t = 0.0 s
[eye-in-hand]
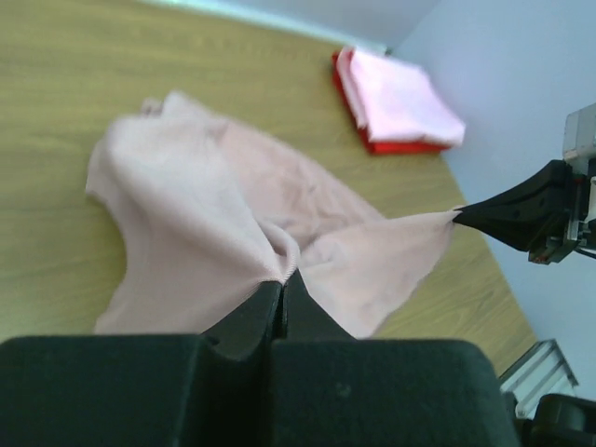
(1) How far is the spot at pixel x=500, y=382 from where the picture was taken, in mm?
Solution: 599mm
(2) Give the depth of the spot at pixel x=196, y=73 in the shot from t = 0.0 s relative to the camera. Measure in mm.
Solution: 518mm
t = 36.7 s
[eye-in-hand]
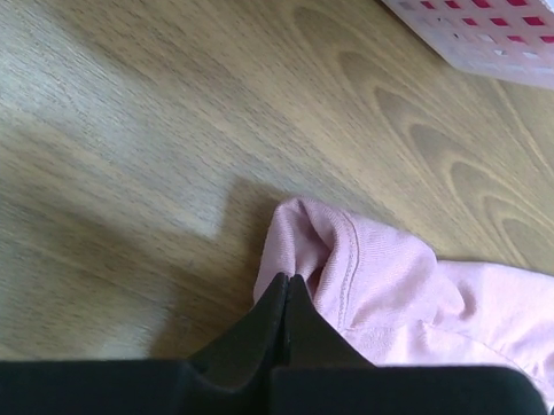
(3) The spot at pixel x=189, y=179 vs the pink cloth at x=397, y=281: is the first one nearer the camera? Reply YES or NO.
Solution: YES
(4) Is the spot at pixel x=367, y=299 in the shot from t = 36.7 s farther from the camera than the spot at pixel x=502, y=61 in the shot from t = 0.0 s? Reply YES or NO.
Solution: NO
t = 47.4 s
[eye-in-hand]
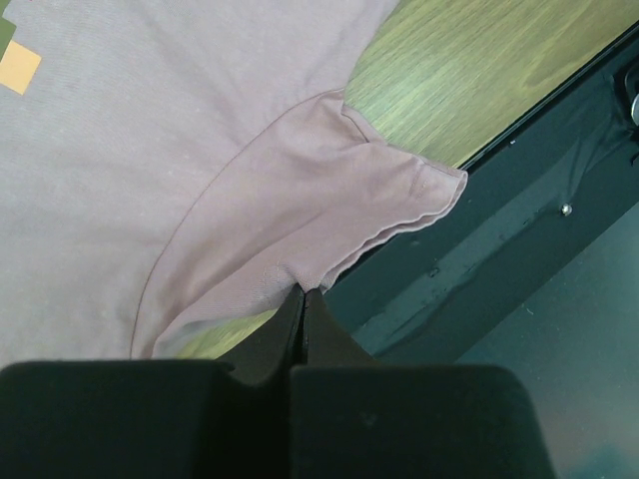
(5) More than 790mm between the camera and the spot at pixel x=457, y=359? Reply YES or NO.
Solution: NO
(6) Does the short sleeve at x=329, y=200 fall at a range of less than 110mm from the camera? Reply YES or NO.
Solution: NO
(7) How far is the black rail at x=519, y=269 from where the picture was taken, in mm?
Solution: 313mm
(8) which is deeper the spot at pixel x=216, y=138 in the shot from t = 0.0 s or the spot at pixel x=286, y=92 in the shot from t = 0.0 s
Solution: the spot at pixel x=286, y=92 in the shot from t = 0.0 s
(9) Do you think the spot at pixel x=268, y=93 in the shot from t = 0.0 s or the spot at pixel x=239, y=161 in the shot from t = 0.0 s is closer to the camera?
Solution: the spot at pixel x=239, y=161 in the shot from t = 0.0 s
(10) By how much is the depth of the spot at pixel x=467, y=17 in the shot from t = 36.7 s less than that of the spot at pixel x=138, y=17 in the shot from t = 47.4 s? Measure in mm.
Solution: 40mm
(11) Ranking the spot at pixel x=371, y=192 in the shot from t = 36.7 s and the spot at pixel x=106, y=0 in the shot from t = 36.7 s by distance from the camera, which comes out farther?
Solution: the spot at pixel x=371, y=192 in the shot from t = 36.7 s
